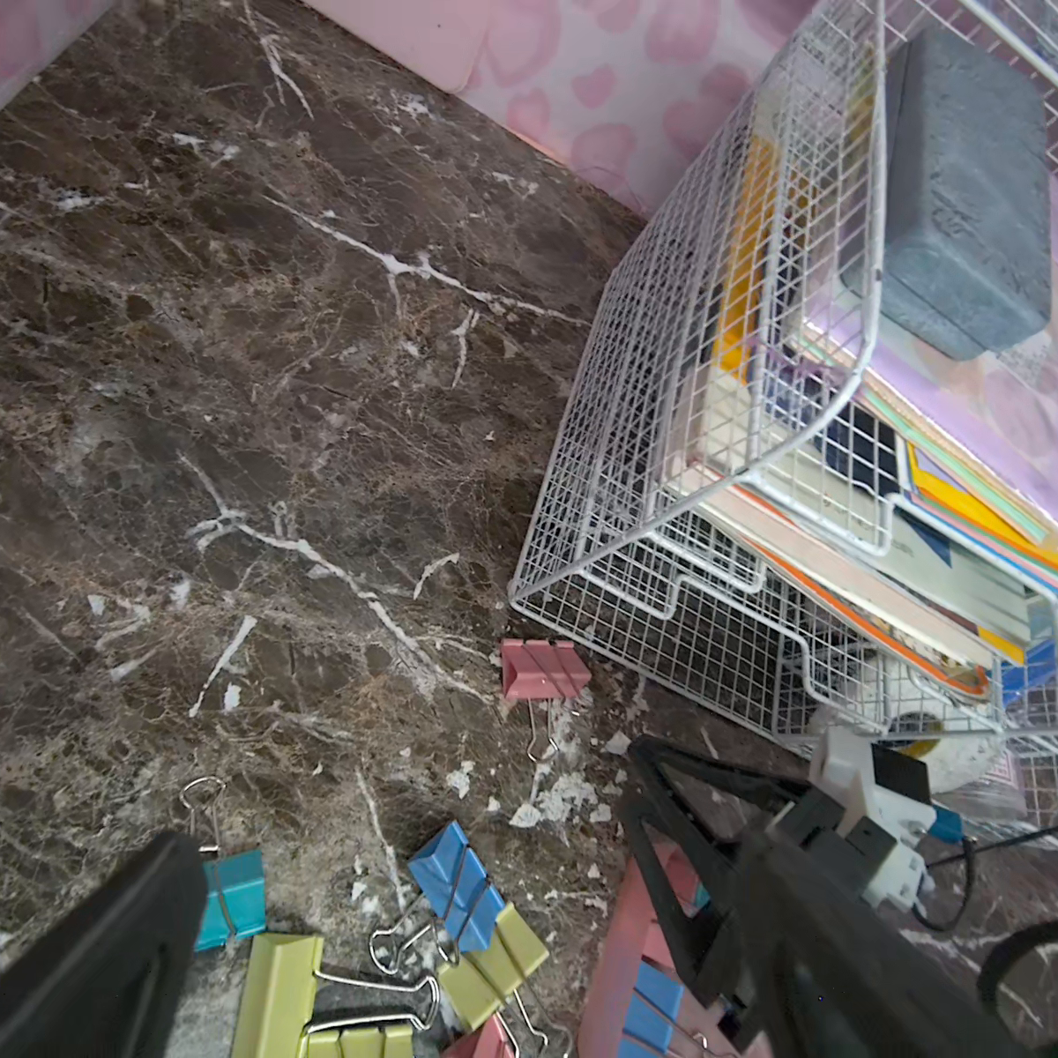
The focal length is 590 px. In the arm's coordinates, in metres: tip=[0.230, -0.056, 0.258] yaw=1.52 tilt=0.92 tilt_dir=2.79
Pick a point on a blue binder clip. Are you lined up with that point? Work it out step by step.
Blue binder clip: at (232, 920)
Spot straight below the gripper: (296, 814)
Offset right in the picture ≈ -0.025 m
Offset up in the picture ≈ -0.041 m
Picture right, in the arm's axes = (cos(yaw), sin(yaw)) = (cos(1.52), sin(1.52)) = (0.051, 0.999)
Picture up, in the arm's axes = (-sin(yaw), cos(yaw)) = (-0.999, 0.051)
Move = offset right * picture right + offset up * picture up = -0.025 * (0.051, 0.999) + (-0.041) * (-0.999, 0.051) = (0.040, -0.027) m
Goal = tip + move = (0.230, -0.056) + (0.040, -0.027) = (0.270, -0.083) m
Distance to move = sqrt(0.040^2 + (-0.027)^2) = 0.048 m
Lined up (within 0.02 m)? 0.048 >= 0.02, so no
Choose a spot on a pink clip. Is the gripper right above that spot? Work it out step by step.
Pink clip: at (543, 670)
Spot straight below the gripper: (296, 814)
Offset right in the picture ≈ 0.134 m
Offset up in the picture ≈ 0.073 m
Picture right, in the arm's axes = (cos(yaw), sin(yaw)) = (cos(1.52), sin(1.52)) = (0.051, 0.999)
Picture up, in the arm's axes = (-sin(yaw), cos(yaw)) = (-0.999, 0.051)
Move = offset right * picture right + offset up * picture up = 0.134 * (0.051, 0.999) + 0.073 * (-0.999, 0.051) = (-0.066, 0.138) m
Goal = tip + move = (0.230, -0.056) + (-0.066, 0.138) = (0.164, 0.082) m
Distance to move = sqrt((-0.066)^2 + 0.138^2) = 0.153 m
Lined up (within 0.02 m)? 0.153 >= 0.02, so no
